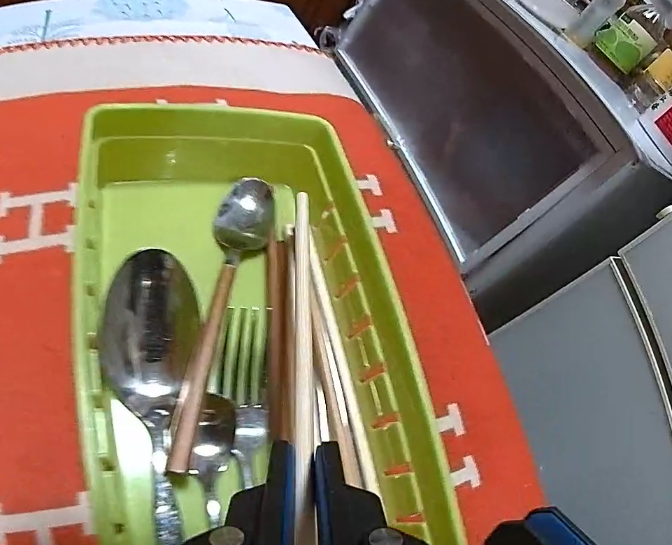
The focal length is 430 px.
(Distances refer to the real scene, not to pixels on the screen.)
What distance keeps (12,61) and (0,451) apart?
0.880ft

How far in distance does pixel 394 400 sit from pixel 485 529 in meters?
0.10

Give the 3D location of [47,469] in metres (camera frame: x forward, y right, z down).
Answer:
(0.120, -0.107, 0.069)

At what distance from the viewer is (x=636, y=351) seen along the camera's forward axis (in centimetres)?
41.1

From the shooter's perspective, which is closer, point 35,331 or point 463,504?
point 35,331

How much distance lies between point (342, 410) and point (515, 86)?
534 millimetres

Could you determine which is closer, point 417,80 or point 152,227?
point 152,227

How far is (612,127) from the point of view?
0.40m

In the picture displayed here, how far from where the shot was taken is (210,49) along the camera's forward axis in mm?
294

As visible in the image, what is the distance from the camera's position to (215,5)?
356mm

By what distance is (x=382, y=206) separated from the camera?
26.7 centimetres

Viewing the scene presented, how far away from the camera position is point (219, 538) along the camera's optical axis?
0.07 meters

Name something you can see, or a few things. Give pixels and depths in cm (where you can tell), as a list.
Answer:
- fork (244,350): 17.4 cm
- green utensil tray (103,168)
- pale chopstick (302,329): 15.2 cm

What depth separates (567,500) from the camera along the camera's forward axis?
468 mm

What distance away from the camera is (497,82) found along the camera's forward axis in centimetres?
54.7

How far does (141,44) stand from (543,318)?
54.6 centimetres

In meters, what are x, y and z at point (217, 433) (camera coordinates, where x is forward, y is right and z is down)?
(0.142, -0.042, 0.057)

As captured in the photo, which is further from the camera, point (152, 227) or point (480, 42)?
point (480, 42)
